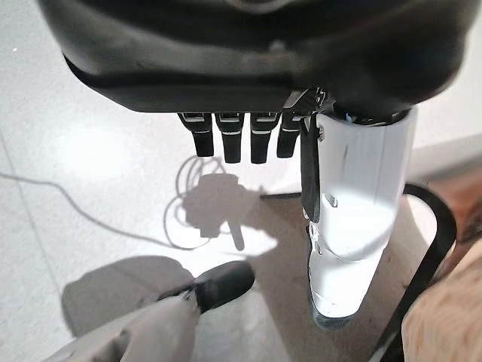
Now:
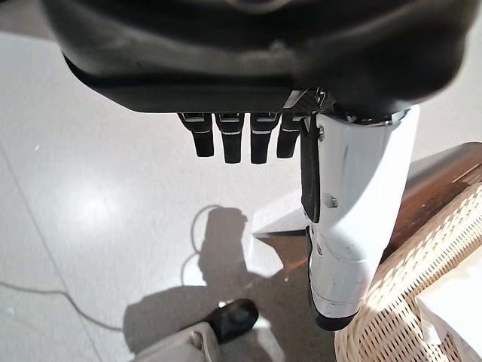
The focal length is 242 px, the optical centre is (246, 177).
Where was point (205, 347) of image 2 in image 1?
[187, 311]
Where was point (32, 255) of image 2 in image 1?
out of view
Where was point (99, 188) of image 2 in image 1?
[80, 111]
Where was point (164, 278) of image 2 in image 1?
[148, 227]
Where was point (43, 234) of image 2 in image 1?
[5, 154]
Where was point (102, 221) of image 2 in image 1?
[80, 150]
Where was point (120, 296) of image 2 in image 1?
[93, 239]
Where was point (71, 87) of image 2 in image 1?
out of view
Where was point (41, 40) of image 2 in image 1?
out of view
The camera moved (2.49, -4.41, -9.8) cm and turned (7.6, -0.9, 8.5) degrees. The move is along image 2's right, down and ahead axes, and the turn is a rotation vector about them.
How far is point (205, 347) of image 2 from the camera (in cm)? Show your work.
In image 1: (187, 311)
Lens distortion: small
With the camera's turn undone = (187, 311) rotated by (-7.6, 0.9, -8.5) degrees = (211, 364)
Parallax in y = 364 - 347 = 17 px
Pixels from centre = 364 - 177 = 187 px
Depth = (focal length * move down - pixels from centre * move ahead) / parallax = (242 * (-4.41) - 187 * (-9.8)) / 17 = (-1067.22 - (-1832.6)) / 17 = 765.38 / 17 = 45.0 cm
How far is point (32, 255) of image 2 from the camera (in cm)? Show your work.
In image 1: out of view, so can't triangulate
Depth by eye ~ 52.6 cm
